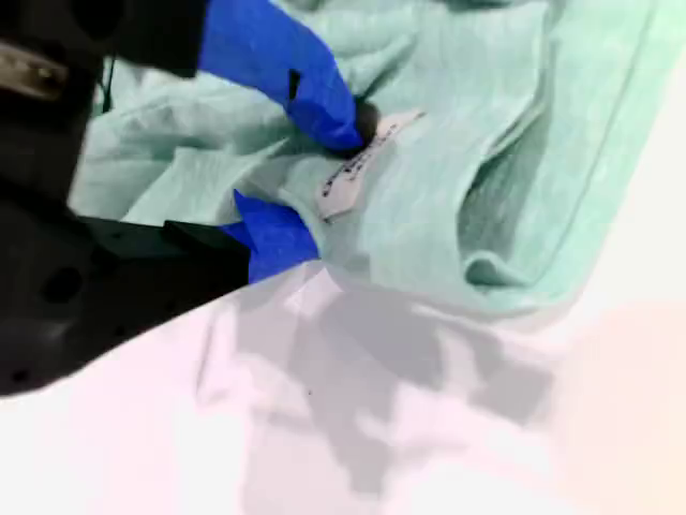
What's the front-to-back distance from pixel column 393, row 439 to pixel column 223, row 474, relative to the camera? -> 4.3 cm
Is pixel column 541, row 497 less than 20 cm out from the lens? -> yes
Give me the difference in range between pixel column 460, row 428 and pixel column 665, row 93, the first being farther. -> 2.3 cm
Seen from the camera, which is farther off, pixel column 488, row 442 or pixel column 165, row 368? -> pixel column 165, row 368
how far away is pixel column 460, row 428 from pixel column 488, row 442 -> 0.7 cm
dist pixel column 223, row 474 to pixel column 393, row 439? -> 7.9 cm
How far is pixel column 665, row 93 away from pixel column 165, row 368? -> 18.8 cm
